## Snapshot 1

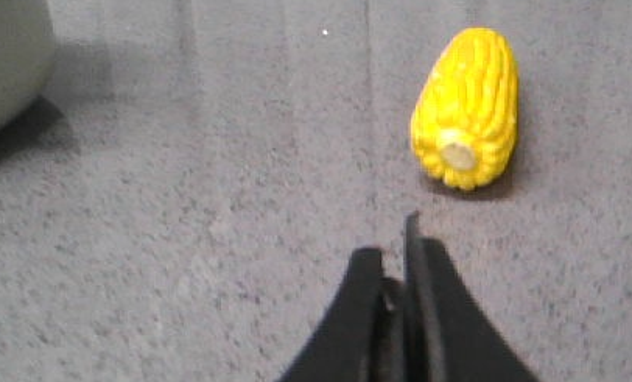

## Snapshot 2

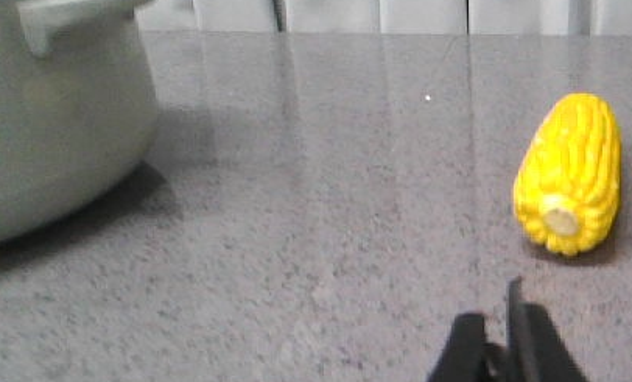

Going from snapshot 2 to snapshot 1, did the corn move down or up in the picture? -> Up.
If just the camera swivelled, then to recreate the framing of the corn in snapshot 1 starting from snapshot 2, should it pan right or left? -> Right.
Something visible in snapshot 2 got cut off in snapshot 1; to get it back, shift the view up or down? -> Up.
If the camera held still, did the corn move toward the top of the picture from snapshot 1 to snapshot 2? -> No.
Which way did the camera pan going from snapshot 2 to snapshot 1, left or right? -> Right.
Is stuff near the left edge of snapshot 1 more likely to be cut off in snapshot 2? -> No.
